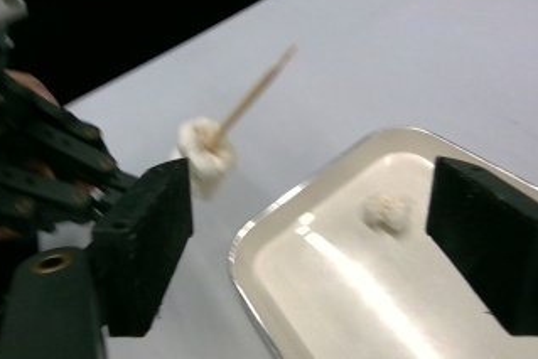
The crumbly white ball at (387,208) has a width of 1.8 cm.
